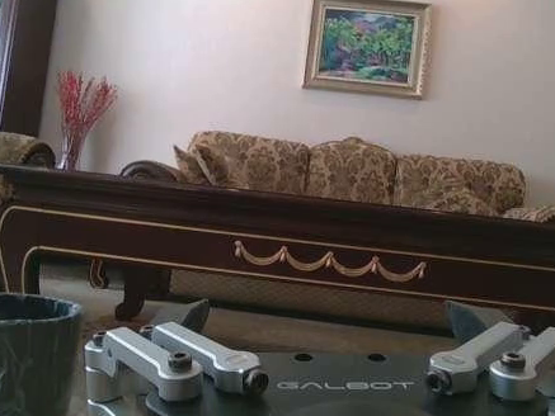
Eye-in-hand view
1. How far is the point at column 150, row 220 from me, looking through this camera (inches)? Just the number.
49
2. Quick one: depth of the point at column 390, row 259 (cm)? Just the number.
117
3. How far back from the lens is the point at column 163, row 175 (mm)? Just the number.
2429
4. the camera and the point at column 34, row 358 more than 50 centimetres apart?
Yes.
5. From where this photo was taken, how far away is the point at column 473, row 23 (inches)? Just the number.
126
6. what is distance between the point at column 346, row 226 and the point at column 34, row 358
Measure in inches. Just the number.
27
